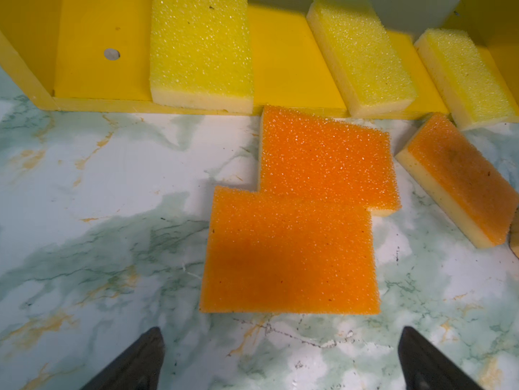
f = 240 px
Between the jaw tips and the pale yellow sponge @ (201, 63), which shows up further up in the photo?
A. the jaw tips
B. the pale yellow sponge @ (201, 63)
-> B.
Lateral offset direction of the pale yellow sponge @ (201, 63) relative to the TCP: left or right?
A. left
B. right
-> A.
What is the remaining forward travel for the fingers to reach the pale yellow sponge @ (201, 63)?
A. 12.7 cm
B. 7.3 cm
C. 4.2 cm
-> A.
